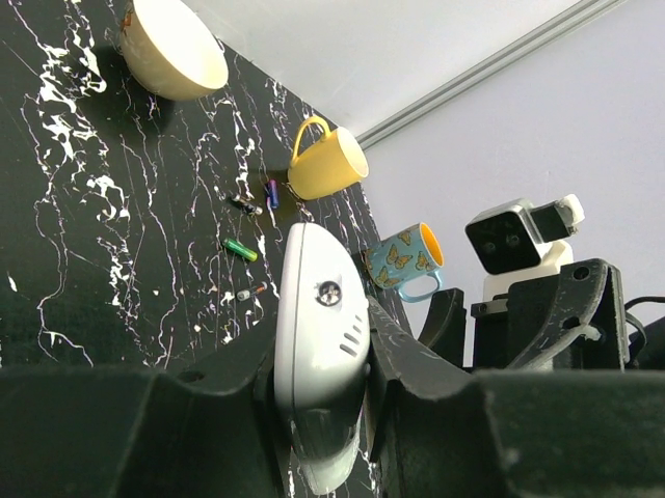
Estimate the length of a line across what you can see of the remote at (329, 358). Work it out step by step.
Physical size: about 2.0 cm
Opposite edges: (274, 356), (367, 361)
Size in the image = sqrt((367 - 274)^2 + (361 - 356)^2) = 93 px
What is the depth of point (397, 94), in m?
0.863
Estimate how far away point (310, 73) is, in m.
0.735
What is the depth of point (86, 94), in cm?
36.2
